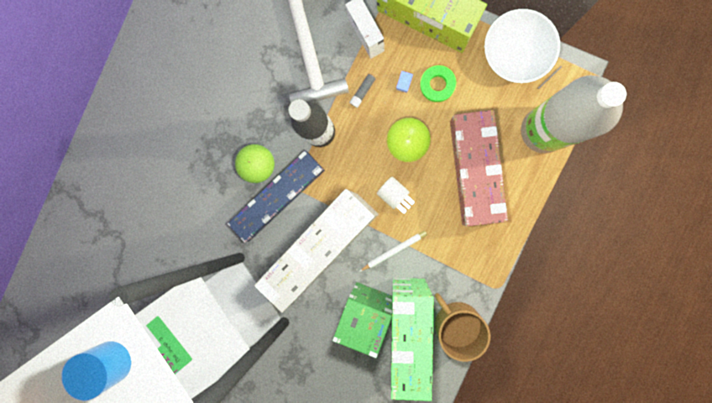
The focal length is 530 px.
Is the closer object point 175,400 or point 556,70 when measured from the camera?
point 175,400

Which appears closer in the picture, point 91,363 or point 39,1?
point 91,363

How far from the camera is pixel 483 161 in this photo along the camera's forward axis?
0.93 meters

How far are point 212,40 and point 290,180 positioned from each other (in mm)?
322

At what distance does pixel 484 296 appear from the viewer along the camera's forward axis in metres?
1.00

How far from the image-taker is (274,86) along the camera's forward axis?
3.385 ft

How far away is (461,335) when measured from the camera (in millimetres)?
997

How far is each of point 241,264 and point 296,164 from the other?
0.735 feet

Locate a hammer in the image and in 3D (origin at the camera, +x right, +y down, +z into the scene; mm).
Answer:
(311, 62), at (-83, -261, 999)

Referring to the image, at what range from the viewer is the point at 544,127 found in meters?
0.85

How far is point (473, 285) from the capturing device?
1.00 metres

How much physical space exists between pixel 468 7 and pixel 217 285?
2.246ft

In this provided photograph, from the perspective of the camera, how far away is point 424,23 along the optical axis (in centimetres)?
95.2

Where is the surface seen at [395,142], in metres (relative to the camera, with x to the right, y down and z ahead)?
(0.071, -0.105, 0.944)

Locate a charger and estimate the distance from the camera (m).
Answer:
(395, 194), 0.967 m

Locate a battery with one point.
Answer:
[363,91]

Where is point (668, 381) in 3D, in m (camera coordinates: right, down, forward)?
(0.981, 0.565, 1.668)

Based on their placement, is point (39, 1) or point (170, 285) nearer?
point (170, 285)

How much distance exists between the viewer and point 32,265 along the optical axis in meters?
1.06

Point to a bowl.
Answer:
(522, 45)

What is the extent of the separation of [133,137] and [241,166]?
251mm
